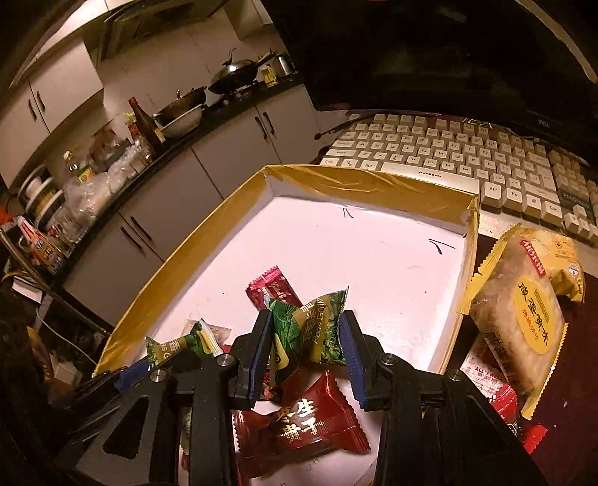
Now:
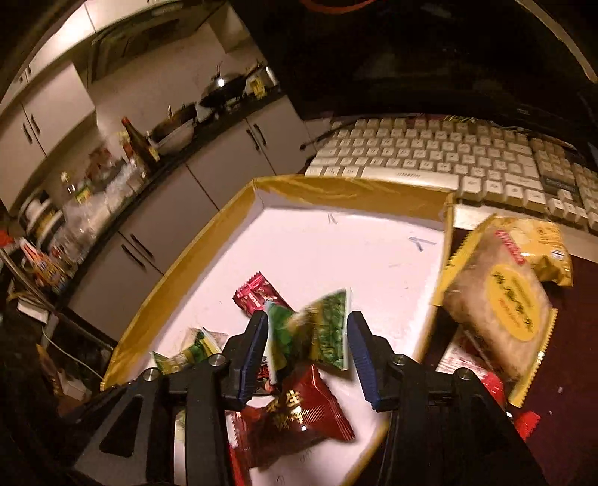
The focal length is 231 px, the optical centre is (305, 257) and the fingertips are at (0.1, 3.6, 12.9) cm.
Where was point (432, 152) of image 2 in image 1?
[453, 153]
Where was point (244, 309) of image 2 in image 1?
[256, 303]
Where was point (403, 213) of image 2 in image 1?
[424, 213]
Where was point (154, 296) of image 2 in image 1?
[152, 284]
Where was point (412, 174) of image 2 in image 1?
[433, 174]
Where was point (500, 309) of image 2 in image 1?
[523, 321]
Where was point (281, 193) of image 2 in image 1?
[294, 182]
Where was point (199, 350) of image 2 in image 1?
[194, 340]
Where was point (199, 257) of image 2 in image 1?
[202, 245]
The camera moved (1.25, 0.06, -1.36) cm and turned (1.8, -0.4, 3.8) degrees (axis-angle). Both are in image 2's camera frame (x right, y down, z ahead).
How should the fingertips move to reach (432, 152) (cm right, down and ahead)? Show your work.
Match in image 1: (453, 153)
Lens distortion: too large to triangulate
Depth by eye ≈ 20.7 cm
Right of the camera ≈ 14.0 cm
Down from the camera ≈ -11.5 cm
Offset = (right, down, depth) - fingertips = (14.0, -11.5, 20.7) - (0.1, 3.6, 12.9) = (13.9, -15.1, 7.8) cm
Between the fingers? no
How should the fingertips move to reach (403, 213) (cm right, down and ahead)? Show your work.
Match in image 1: (424, 213)
Lens distortion: too large to triangulate
Depth by eye ≈ 19.5 cm
Right of the camera ≈ 9.0 cm
Down from the camera ≈ -4.0 cm
Offset = (right, down, depth) - fingertips = (9.0, -4.0, 19.5) - (0.1, 3.6, 12.9) = (8.9, -7.6, 6.6) cm
Between the fingers? no
